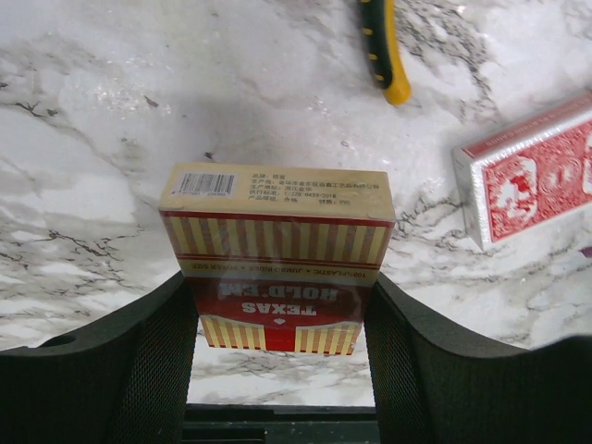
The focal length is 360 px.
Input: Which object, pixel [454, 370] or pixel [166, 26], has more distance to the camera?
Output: My answer is pixel [166, 26].
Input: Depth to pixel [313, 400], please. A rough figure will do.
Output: Approximately 320 millimetres.
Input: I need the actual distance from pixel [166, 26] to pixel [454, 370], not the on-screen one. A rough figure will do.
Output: Around 150 millimetres.
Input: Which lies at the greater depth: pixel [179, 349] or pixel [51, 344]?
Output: Pixel [179, 349], by depth.
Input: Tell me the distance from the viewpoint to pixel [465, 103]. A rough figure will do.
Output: Pixel [465, 103] sits about 176 millimetres away.
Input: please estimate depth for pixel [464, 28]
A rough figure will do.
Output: Its depth is about 156 millimetres.
